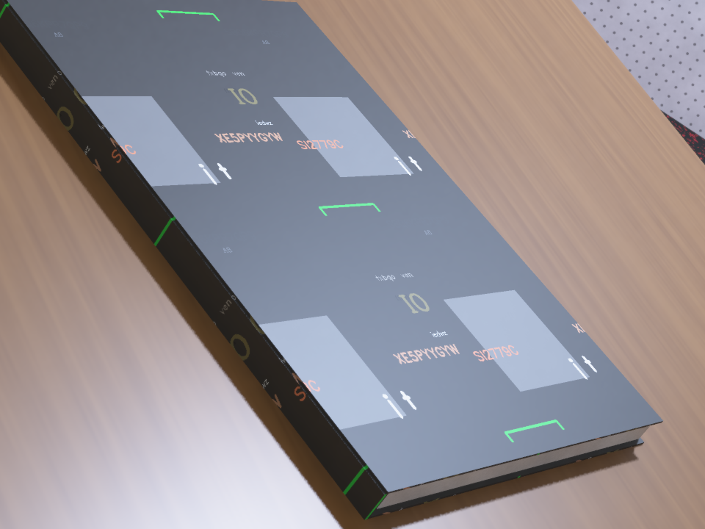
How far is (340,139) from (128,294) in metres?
0.15

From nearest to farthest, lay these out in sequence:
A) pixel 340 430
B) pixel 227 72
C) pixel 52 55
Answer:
pixel 340 430
pixel 52 55
pixel 227 72

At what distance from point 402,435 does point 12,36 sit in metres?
0.20

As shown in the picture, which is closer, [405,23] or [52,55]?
[52,55]

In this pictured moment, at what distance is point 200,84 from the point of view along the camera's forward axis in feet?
2.26

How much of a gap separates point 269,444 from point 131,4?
0.703 ft

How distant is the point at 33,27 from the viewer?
653mm

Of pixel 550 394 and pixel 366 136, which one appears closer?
pixel 550 394

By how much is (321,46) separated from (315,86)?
3.6 cm

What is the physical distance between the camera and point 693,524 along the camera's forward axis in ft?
2.20

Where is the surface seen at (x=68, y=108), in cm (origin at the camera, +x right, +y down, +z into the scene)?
(-9.8, -5.4, 63.9)

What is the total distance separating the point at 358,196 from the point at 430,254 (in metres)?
0.03

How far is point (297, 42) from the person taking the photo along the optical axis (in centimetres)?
75.8

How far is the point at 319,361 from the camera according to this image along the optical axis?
1.947ft

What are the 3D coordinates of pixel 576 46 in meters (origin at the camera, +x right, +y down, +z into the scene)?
(0.116, -0.113, 0.964)

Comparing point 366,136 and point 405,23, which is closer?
point 366,136

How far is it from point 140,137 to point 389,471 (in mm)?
152

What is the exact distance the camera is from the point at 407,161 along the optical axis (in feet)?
2.40

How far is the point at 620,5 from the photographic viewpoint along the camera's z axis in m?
3.57

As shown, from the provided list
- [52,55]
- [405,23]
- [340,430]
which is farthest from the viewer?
[405,23]

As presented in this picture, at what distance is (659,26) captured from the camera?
3576mm

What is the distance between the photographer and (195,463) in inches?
21.38

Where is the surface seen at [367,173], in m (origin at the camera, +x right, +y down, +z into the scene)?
(0.006, -0.035, 0.707)
